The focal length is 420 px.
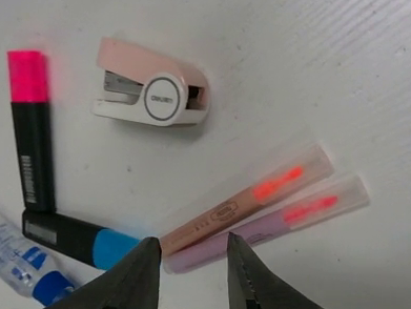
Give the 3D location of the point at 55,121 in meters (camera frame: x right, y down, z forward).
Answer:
(-0.100, -0.022, 0.278)

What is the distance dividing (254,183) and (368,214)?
0.056 meters

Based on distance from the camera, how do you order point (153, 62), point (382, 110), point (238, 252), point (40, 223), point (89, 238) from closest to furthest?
1. point (238, 252)
2. point (382, 110)
3. point (153, 62)
4. point (89, 238)
5. point (40, 223)

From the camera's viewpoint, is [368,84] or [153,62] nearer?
[368,84]

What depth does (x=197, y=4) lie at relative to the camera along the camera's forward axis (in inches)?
8.72

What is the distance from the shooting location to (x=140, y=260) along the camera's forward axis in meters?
0.114

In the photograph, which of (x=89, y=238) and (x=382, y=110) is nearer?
(x=382, y=110)

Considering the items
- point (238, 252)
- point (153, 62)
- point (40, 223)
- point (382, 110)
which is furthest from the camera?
point (40, 223)

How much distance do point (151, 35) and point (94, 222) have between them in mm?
123

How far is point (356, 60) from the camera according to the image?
18.6 cm

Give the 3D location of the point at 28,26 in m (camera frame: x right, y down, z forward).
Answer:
(-0.117, -0.084, 0.283)

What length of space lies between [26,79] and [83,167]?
6.6 centimetres

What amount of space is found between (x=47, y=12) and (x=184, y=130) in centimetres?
12.6

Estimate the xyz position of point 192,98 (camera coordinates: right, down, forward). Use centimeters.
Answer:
(-0.6, -2.8, 21.7)

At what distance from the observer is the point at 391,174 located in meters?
0.182

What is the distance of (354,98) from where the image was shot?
0.187 m

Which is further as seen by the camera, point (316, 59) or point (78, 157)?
point (78, 157)

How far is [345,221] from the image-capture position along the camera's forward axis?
0.192 metres

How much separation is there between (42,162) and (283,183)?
0.163 meters

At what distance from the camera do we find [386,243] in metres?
0.185

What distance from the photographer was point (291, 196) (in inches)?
7.98

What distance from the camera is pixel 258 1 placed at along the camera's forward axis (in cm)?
20.6

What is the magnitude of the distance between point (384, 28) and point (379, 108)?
33 millimetres
